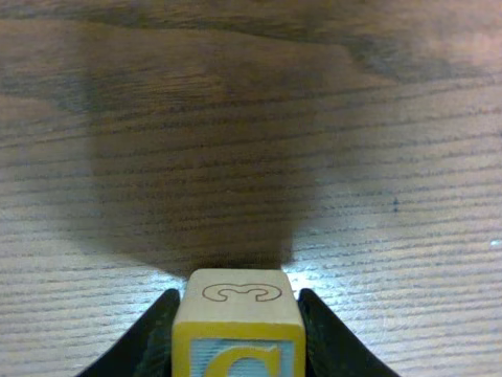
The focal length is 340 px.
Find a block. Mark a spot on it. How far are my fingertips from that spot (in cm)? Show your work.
Where the fingertips would meet: at (230, 309), depth ~ 9.5 cm
Block: at (238, 330), depth ~ 7.2 cm
Forward = object depth - fingertip depth = 7.2 - 9.5 = -2.3 cm
Right of the fingertips ~ 0.2 cm
Down from the fingertips ~ -0.4 cm
Straight-line distance = sqrt(forward**2 + right**2 + down**2) = sqrt((-2.3)**2 + 0.2**2 + (-0.4)**2) = 2.3 cm
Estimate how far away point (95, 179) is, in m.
0.10
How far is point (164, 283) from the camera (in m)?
0.11
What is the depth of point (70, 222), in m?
0.10
